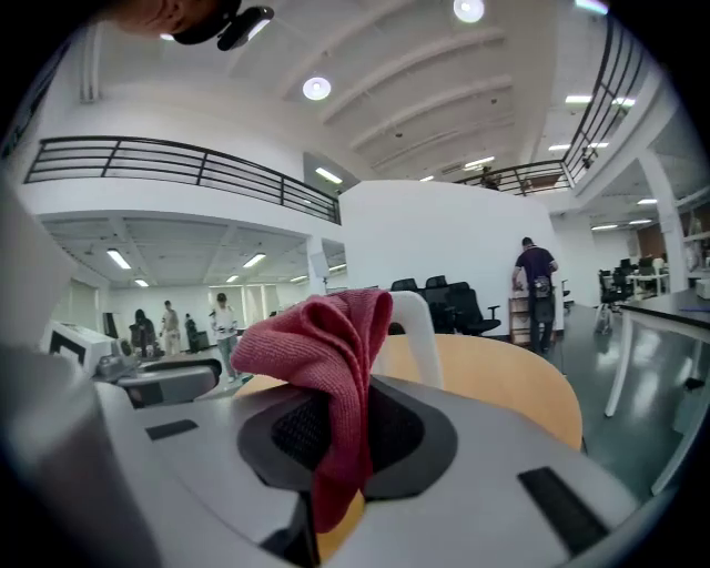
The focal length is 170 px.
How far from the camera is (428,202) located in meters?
2.814

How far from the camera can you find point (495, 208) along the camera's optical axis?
2159 mm

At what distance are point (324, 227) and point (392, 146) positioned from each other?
4687 mm

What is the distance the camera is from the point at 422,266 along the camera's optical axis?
3002mm

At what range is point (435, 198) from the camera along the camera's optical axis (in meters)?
2.733

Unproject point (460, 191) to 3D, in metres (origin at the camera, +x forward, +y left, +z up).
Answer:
(2.452, -1.980, 1.842)

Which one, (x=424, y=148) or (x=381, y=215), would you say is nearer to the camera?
(x=381, y=215)

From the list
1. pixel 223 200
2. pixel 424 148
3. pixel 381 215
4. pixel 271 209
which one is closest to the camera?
pixel 223 200

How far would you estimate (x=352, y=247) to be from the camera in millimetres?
3884

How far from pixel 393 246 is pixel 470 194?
1780 mm

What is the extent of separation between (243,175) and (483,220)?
431.2cm

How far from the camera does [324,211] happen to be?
410.7 centimetres

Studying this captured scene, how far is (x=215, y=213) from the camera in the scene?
190.2cm

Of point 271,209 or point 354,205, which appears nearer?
point 271,209

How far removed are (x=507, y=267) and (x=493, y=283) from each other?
360 mm

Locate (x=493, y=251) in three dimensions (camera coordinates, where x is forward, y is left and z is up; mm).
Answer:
(2272, -2362, 693)

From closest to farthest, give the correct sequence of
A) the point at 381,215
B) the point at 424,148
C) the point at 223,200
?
the point at 223,200 → the point at 381,215 → the point at 424,148

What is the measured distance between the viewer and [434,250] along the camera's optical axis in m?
2.845

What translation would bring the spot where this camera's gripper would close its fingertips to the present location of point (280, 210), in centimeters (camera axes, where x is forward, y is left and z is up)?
(261.9, 129.8, 155.2)

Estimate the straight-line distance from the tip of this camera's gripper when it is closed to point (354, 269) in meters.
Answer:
3.828

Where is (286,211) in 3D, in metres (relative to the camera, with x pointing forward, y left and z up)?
(2.826, 1.215, 1.517)

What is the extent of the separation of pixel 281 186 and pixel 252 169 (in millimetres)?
673

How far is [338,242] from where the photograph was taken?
12.830ft

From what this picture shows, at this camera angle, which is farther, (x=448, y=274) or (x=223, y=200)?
(x=448, y=274)

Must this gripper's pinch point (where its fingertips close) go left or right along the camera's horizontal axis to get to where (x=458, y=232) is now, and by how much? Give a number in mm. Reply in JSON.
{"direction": "right", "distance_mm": 1892}

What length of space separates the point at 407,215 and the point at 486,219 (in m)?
1.461
